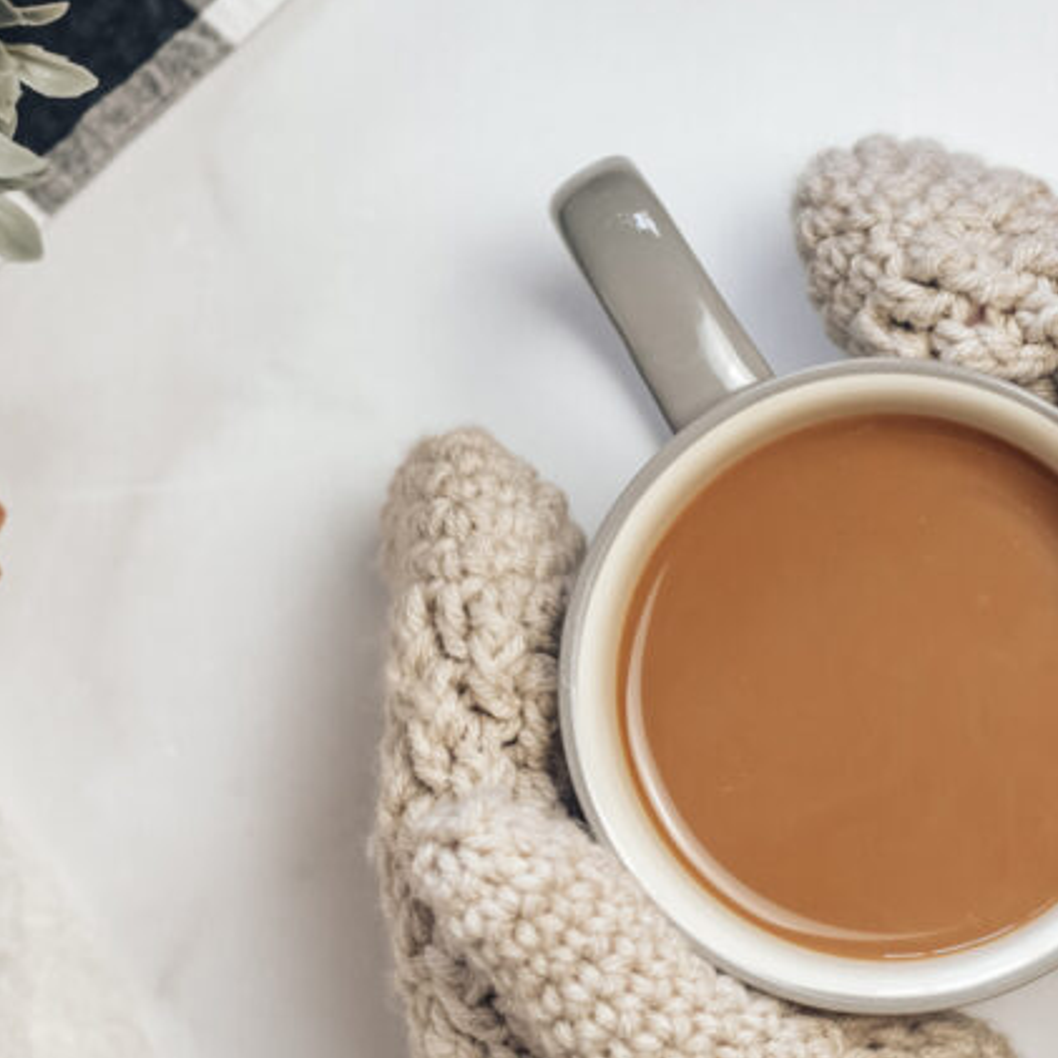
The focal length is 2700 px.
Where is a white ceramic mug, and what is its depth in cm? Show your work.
Pixel: (692, 458)
Edge pixels: (584, 172), (1039, 966)
Size in pixels = sqrt((1039 - 584)^2 + (966 - 172)^2) = 915 px
Real size: about 14.6 cm
Distance from the camera = focal length * real size / size in pixels = 2700 * 14.6 / 915 = 43.1 cm
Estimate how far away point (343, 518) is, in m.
0.48
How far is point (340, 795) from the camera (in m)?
0.48
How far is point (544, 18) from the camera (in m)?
0.48
